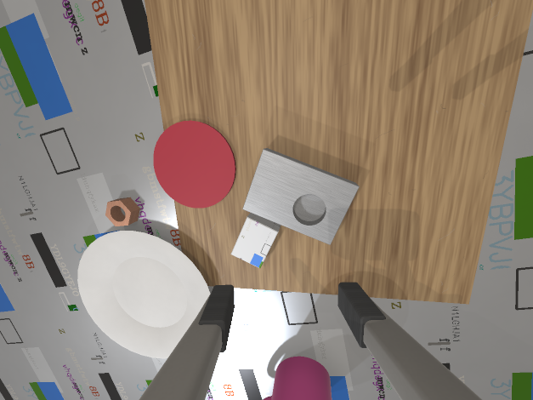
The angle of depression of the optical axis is 72°.
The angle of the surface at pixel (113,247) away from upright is 75°.
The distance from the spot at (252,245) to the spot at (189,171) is 0.113 m.
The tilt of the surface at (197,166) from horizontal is 0°.
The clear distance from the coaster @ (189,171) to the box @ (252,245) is 0.035 m.
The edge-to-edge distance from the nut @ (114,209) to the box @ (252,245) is 0.133 m.
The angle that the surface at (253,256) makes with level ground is 0°.
